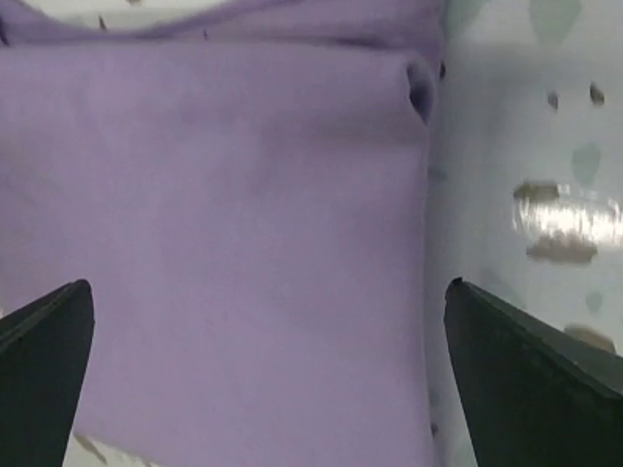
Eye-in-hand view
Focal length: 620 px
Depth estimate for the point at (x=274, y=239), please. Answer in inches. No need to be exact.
Approx. 9 inches
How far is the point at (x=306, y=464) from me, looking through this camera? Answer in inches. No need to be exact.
Approx. 10 inches
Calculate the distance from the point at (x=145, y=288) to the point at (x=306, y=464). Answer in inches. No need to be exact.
Approx. 4 inches
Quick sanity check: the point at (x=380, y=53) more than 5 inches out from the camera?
Yes
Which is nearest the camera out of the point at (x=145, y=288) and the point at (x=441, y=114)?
The point at (x=441, y=114)
